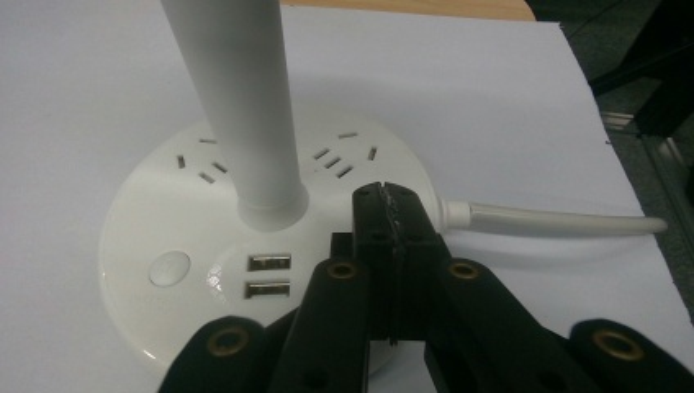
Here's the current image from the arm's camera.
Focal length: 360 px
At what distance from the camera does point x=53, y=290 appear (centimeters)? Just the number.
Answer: 13.5
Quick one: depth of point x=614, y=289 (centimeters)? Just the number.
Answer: 14.0
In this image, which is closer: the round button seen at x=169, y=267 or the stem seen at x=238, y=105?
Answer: stem
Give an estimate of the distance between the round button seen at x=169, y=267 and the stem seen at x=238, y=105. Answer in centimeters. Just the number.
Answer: 5.9
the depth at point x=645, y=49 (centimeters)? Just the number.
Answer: 106.5
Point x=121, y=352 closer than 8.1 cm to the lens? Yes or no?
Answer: no
